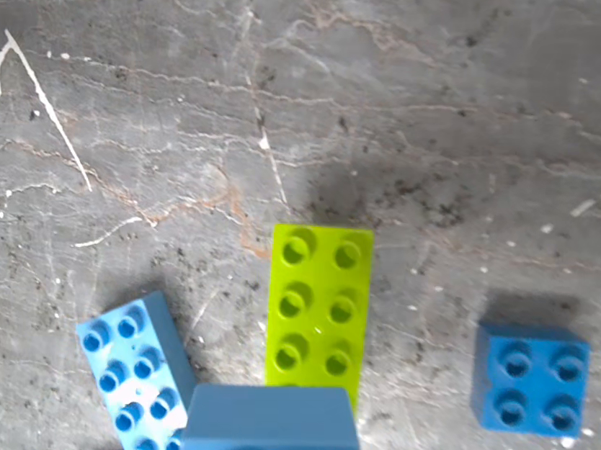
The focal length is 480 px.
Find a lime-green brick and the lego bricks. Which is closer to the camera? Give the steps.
Lime-green brick: pixel (320, 302), depth ≈ 15.5 cm
Lego bricks: pixel (134, 385), depth ≈ 19.2 cm
Comparison: 15.5 < 19.2
Closer: lime-green brick
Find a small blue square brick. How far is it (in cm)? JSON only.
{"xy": [532, 381], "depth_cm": 16.5}
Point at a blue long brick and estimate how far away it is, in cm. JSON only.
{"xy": [267, 438], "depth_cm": 8.5}
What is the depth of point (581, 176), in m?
0.17
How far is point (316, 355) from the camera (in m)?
0.16
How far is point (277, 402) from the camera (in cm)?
9.5
